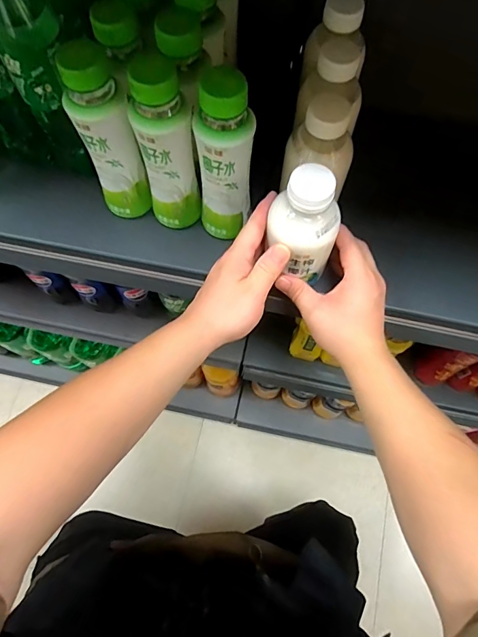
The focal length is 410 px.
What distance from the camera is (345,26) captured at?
0.436 meters

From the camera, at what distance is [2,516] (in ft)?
0.849

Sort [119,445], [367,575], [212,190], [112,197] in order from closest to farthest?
[119,445] → [212,190] → [112,197] → [367,575]

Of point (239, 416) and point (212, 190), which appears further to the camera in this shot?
point (239, 416)

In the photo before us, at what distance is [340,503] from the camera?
48.07 inches

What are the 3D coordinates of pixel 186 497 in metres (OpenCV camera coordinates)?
(-0.159, 0.552, 1.242)

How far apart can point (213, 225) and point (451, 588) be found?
39.7cm

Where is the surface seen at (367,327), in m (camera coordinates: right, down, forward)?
(0.125, 0.009, 0.398)

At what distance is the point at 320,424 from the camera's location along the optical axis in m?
1.211

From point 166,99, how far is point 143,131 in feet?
0.121

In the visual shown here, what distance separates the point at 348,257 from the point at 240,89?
175mm

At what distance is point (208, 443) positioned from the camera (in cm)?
128.4

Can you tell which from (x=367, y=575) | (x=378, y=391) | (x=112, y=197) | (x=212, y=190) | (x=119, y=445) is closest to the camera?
(x=119, y=445)

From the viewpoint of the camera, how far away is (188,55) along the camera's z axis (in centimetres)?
37.9

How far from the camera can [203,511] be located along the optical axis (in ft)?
4.049

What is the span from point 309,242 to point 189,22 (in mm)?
214

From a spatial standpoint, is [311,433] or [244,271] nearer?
[244,271]

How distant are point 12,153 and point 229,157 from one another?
1.016 ft

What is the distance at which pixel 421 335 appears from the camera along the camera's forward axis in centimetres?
47.9

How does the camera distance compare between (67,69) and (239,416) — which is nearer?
(67,69)

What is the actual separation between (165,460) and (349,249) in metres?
1.047

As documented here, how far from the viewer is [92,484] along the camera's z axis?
1.063 ft

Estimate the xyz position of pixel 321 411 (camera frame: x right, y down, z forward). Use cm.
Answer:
(24.0, 27.1, 118.4)
